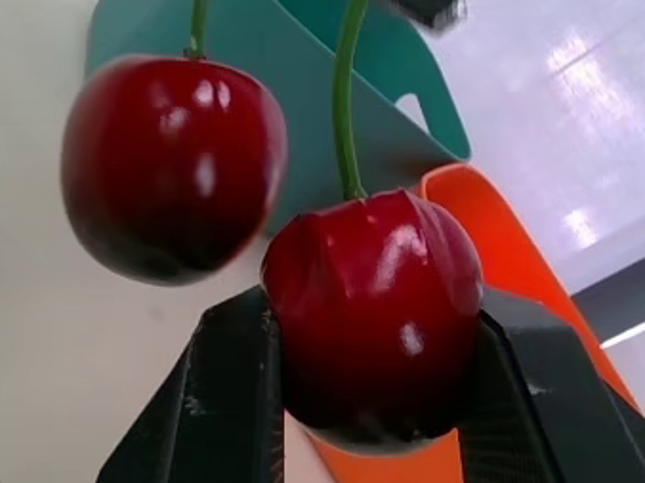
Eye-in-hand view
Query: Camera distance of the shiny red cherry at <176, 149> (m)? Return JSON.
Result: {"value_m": 0.09}
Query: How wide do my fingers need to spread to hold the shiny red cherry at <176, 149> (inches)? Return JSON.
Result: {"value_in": 1}
